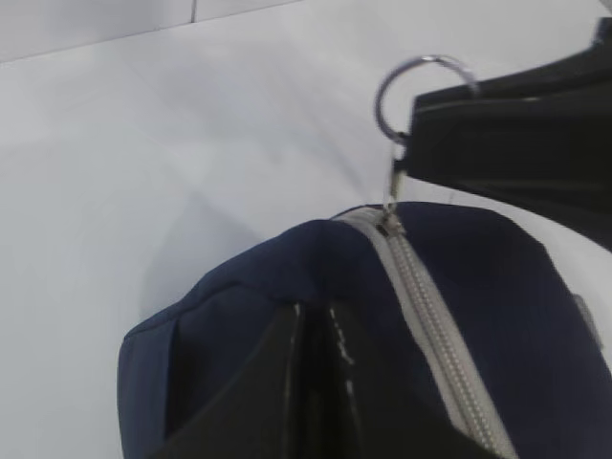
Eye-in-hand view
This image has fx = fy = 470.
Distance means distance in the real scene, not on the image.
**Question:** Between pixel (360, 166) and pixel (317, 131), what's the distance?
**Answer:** Straight line: 5.4 cm.

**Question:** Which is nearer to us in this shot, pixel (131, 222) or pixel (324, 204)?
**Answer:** Pixel (131, 222) is in front.

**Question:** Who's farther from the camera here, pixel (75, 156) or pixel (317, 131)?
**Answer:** Pixel (317, 131) is further away.

